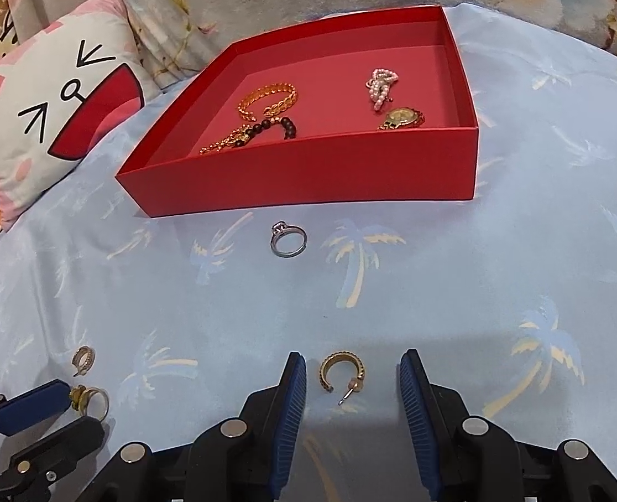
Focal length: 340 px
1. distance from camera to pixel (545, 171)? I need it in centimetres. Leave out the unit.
17.0
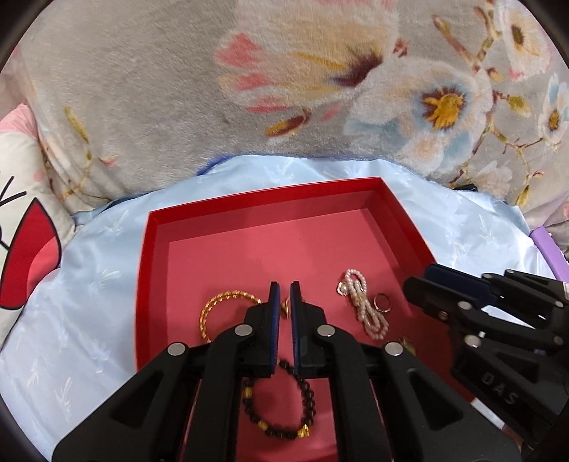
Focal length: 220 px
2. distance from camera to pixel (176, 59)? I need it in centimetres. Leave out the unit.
14.7
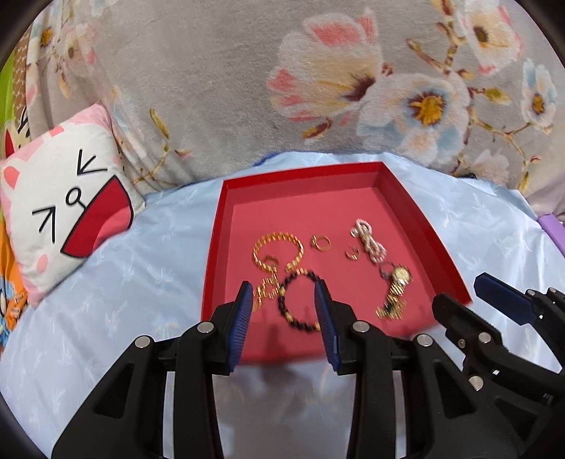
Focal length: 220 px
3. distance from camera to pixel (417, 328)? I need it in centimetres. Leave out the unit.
17.2
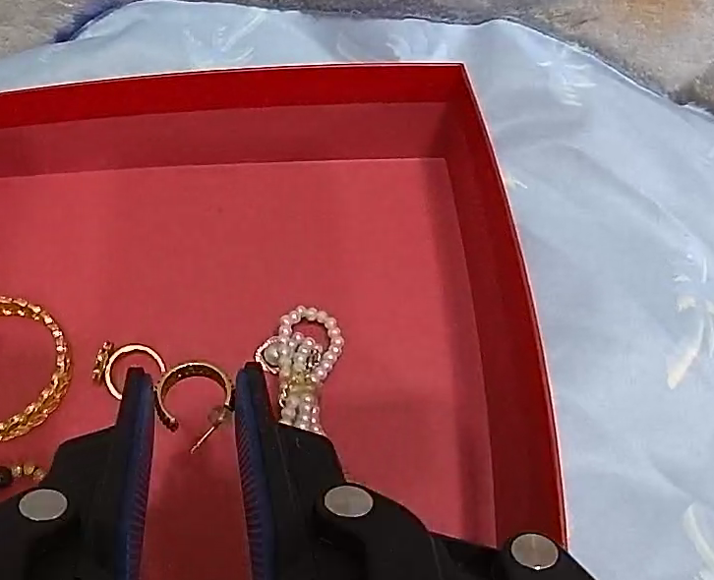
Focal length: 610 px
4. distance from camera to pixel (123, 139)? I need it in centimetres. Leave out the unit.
23.2
